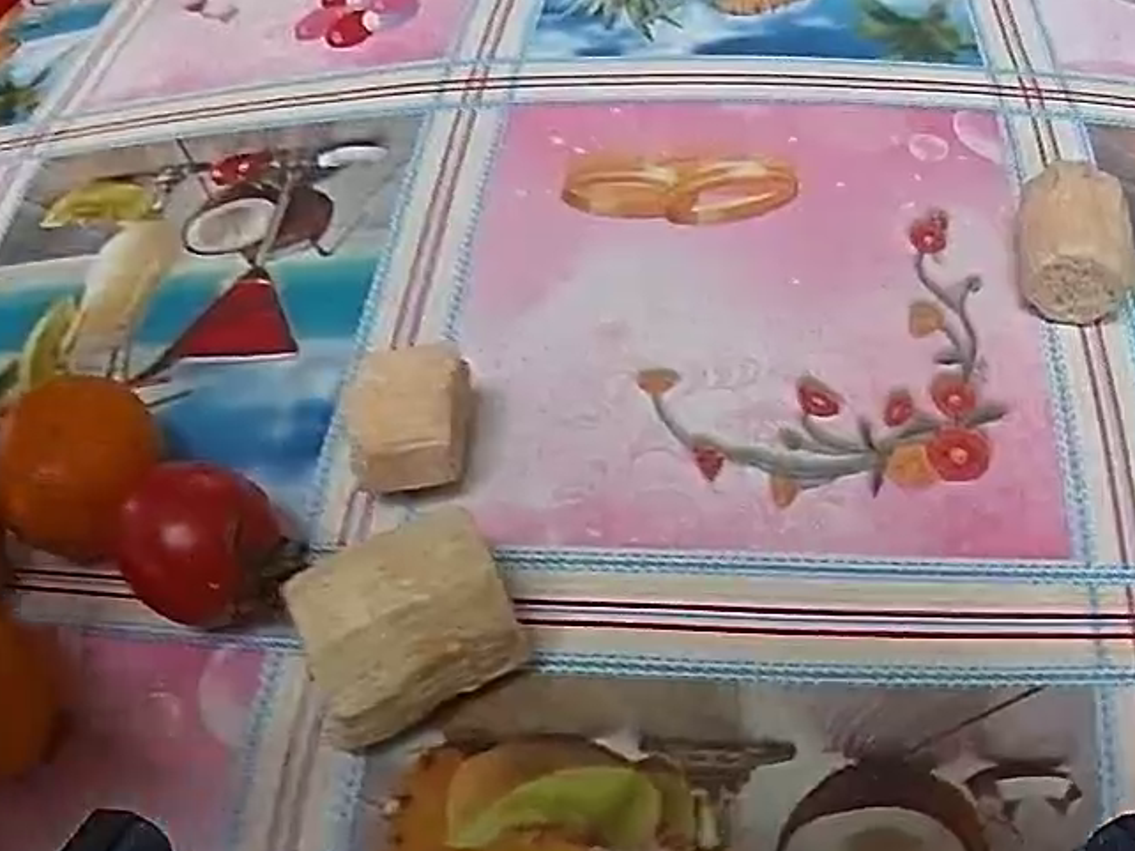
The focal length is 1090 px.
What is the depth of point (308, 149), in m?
0.266
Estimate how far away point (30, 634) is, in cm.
19.6
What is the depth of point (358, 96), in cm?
27.7
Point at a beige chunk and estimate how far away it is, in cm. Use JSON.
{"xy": [403, 639], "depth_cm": 16.4}
